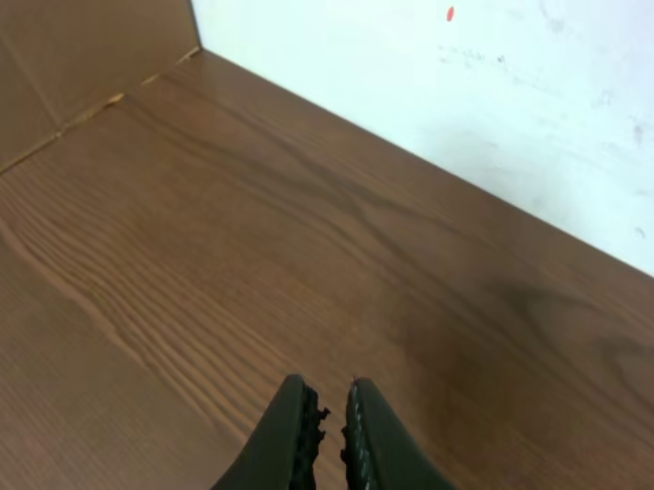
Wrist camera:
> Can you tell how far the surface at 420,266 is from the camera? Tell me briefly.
About 42.5cm from the camera.
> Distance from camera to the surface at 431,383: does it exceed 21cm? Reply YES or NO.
YES
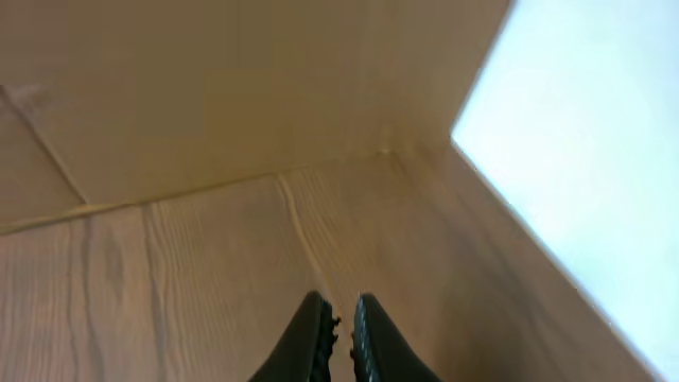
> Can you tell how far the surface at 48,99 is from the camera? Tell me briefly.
About 33.4cm from the camera.
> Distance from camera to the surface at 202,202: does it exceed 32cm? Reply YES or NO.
YES
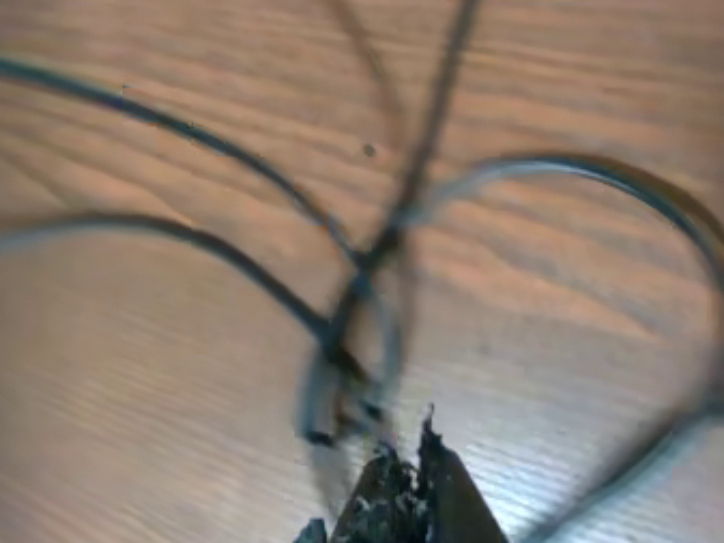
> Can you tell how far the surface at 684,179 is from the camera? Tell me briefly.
About 21.7cm from the camera.
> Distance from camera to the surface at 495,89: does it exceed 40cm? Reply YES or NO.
NO
